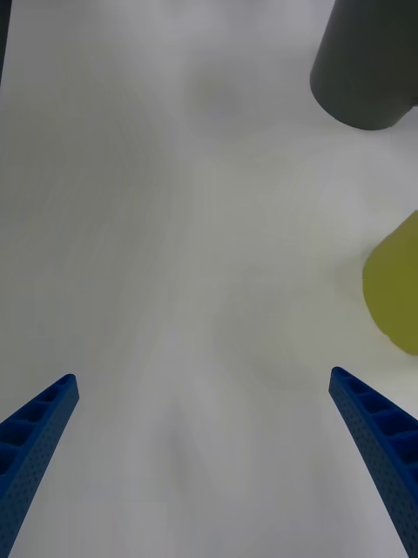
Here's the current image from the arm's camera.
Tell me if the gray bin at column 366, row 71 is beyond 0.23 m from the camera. yes
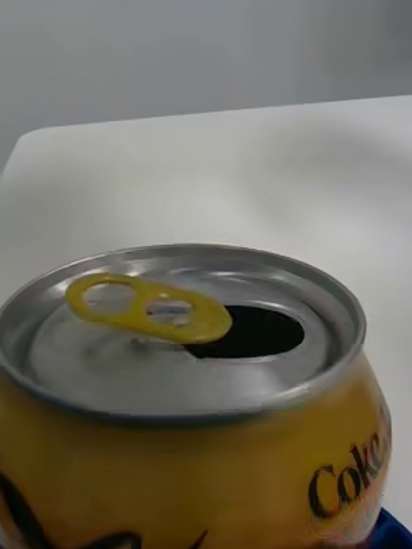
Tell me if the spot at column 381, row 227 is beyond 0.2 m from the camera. yes
